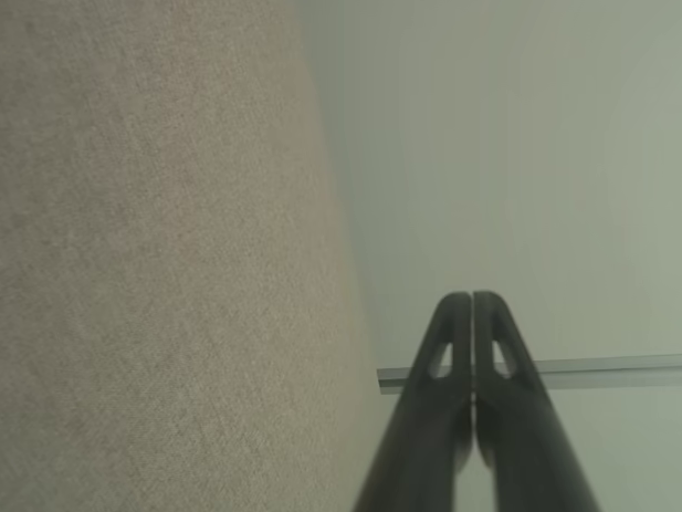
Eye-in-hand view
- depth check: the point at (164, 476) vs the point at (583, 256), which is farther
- the point at (583, 256)
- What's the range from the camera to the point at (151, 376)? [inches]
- 9.0 inches
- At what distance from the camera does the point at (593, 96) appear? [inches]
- 27.1 inches
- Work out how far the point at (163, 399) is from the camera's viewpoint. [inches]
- 9.2 inches
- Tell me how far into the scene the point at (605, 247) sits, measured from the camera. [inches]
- 30.8 inches
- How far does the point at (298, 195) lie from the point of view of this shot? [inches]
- 15.1 inches
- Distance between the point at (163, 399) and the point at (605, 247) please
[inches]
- 28.7 inches
